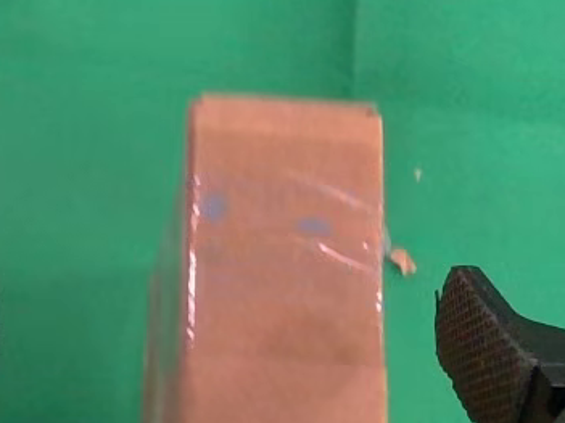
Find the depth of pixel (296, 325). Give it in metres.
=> As far as I can tell, pixel (296, 325) is 0.190 metres from the camera.
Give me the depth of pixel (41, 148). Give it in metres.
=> The z-distance from the camera to pixel (41, 148) is 0.437 metres.
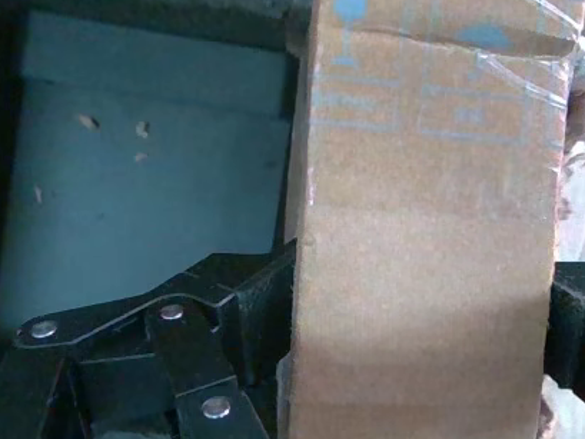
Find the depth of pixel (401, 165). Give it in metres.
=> As far as I can tell, pixel (401, 165) is 0.118 metres from the camera.
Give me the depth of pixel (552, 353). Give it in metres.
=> The z-distance from the camera to pixel (552, 353) is 0.126 metres.
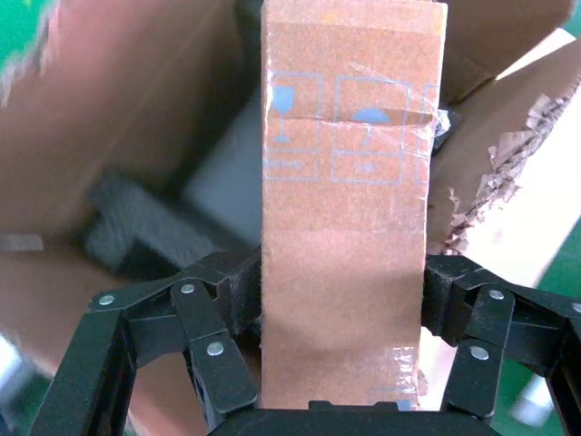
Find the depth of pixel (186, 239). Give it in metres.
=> As far as I can tell, pixel (186, 239) is 0.421 metres from the camera.
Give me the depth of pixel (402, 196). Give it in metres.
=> The z-distance from the camera to pixel (402, 196) is 0.122 metres.
